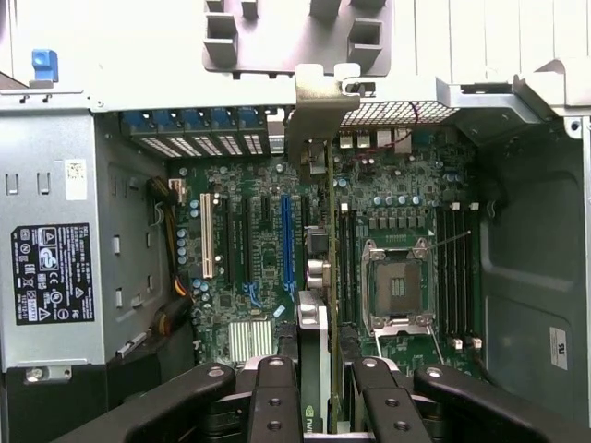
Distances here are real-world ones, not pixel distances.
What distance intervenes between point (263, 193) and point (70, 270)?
0.196m

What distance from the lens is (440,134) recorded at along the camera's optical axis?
0.378m

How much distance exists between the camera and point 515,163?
12.90 inches

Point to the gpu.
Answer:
(314, 322)

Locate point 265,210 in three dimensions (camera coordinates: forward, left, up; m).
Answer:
(0.376, 0.030, 0.016)

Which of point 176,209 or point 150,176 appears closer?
point 150,176

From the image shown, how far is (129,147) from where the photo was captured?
0.939 feet

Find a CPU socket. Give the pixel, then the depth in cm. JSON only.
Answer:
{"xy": [397, 285], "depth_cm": 38.4}

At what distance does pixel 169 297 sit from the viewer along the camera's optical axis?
364mm

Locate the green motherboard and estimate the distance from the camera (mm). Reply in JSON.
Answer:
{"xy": [248, 269], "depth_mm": 377}

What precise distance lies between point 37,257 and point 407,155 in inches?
13.26

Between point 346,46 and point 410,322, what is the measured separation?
0.307 metres

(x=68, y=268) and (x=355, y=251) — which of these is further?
(x=355, y=251)

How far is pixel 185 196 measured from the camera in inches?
14.51

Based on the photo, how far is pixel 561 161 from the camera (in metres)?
0.266

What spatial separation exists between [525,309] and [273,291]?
0.774 ft

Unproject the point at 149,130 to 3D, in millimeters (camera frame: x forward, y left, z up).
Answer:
(270, 108, 71)

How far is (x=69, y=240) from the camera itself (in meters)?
0.233

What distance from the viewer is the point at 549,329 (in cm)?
29.2

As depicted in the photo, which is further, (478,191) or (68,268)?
(478,191)
